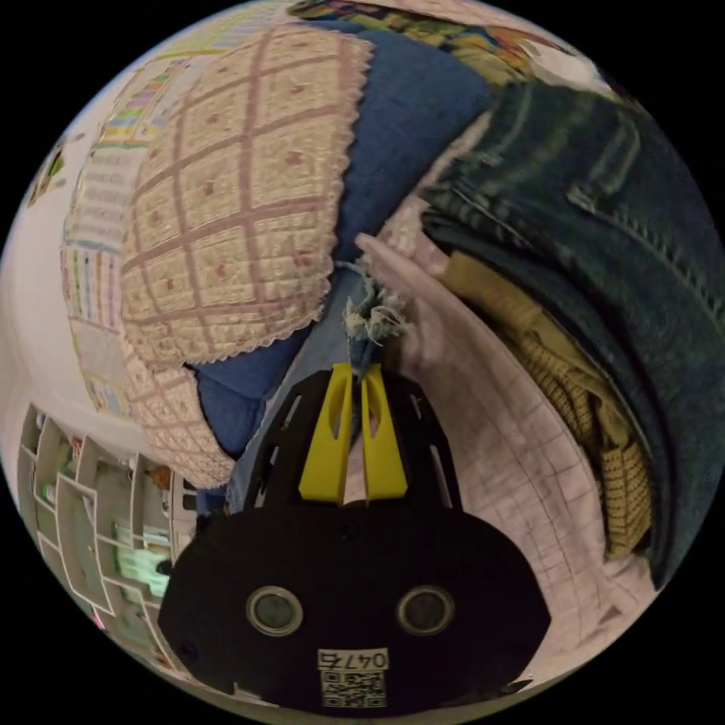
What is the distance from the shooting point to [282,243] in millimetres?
277

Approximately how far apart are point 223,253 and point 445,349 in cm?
37.0

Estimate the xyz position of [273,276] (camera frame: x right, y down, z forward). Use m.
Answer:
(-0.145, -0.146, 0.308)

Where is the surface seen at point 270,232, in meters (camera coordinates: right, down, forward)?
(-0.138, -0.202, 0.265)

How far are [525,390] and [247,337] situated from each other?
431 mm

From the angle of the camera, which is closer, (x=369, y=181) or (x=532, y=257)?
(x=532, y=257)

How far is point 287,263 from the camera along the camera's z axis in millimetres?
297

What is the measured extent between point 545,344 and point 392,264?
0.499 feet

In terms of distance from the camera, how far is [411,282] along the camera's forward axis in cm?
17.0

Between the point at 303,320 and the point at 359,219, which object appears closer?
the point at 359,219

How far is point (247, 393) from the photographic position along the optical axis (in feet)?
1.81

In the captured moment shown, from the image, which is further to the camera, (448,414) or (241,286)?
(241,286)

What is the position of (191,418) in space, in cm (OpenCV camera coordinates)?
(-57.6, 17.5, 56.3)

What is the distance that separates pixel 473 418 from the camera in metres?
0.15

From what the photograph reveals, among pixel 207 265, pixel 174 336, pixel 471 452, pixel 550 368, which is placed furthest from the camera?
pixel 174 336

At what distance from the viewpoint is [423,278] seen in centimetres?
15.4

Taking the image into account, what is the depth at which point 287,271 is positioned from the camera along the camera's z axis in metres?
0.31

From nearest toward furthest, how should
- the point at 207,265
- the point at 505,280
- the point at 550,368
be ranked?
the point at 550,368
the point at 505,280
the point at 207,265

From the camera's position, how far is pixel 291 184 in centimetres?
22.5

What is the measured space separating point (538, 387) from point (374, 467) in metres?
0.09

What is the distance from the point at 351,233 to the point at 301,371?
28.3cm

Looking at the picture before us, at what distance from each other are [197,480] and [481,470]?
1331mm

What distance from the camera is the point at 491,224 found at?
0.11 m
